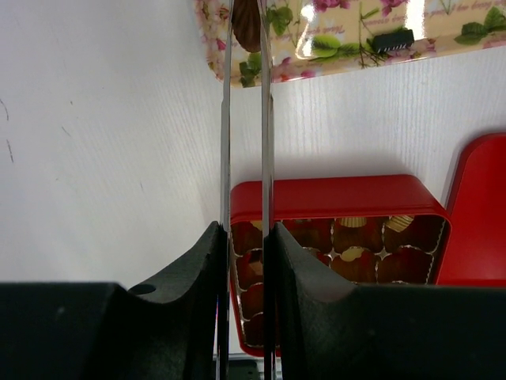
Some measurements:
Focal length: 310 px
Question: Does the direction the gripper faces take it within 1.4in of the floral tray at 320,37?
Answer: No

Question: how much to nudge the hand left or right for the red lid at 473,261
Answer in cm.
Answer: Right by 23.5cm

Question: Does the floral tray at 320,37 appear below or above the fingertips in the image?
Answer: Above

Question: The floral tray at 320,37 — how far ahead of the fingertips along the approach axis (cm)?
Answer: Approximately 14.9cm

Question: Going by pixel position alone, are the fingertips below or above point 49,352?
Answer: Above

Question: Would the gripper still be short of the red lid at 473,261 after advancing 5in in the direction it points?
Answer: No

